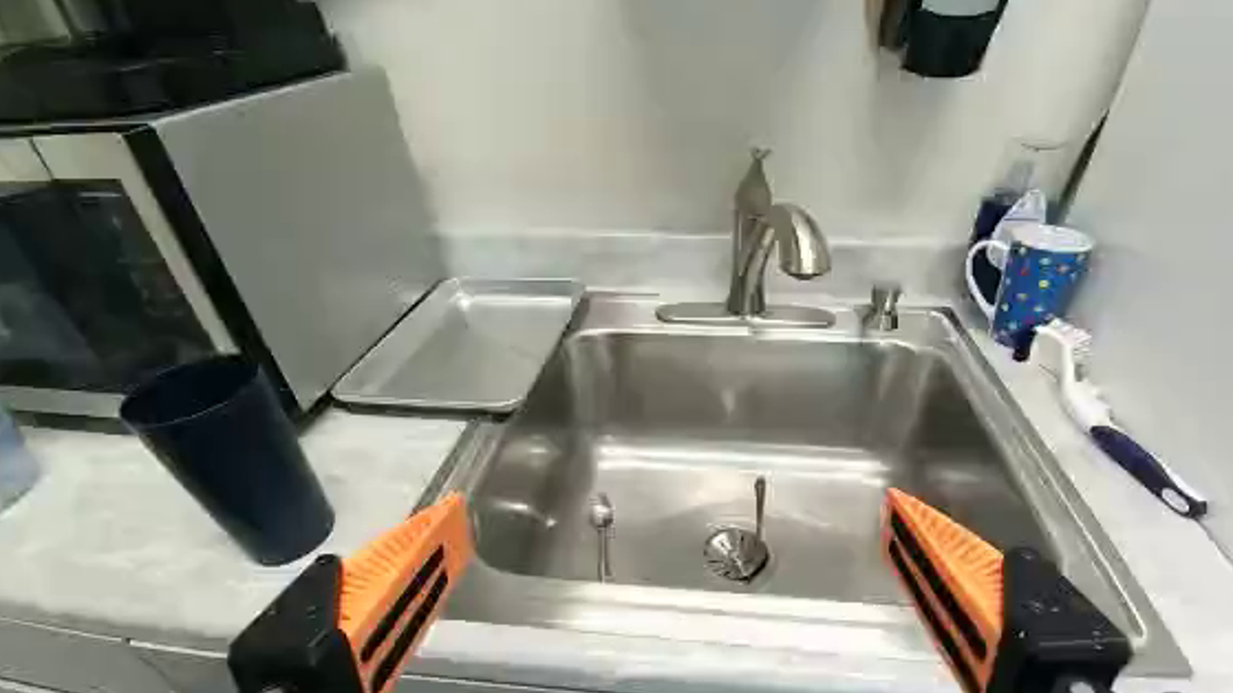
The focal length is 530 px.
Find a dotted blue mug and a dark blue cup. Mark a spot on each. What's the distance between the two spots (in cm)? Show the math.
Dotted blue mug: pixel (1039, 281), depth ≈ 65.6 cm
Dark blue cup: pixel (237, 462), depth ≈ 38.6 cm
Gap across the image ≈ 80.6 cm
Depth gap = 65.6 − 38.6 = 27.0 cm
Total distance = √(gap across the image² + depth gap²) = √(80.6² + 27.0²) = 85.0 cm
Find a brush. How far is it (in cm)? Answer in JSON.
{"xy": [1101, 420], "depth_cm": 57.8}
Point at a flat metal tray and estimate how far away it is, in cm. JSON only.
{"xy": [459, 349], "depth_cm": 72.6}
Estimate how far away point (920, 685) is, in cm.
37.2
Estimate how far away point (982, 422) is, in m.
0.612
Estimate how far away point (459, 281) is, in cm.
85.0
